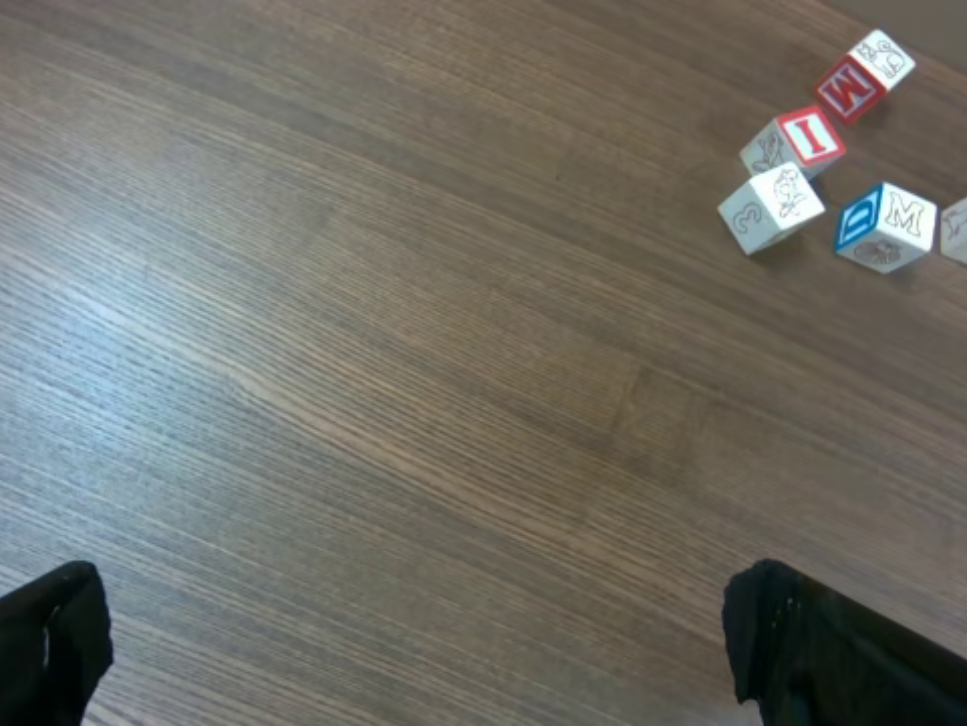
end effector advance needed to reach the top block @ (877, 63): 12.4 inches
claw tip to the pale cube @ (774, 204) distance: 11.7 inches
pre-approach fingertip alignment for the top block @ (877, 63): Right: 9.5 inches / up: 2.5 inches
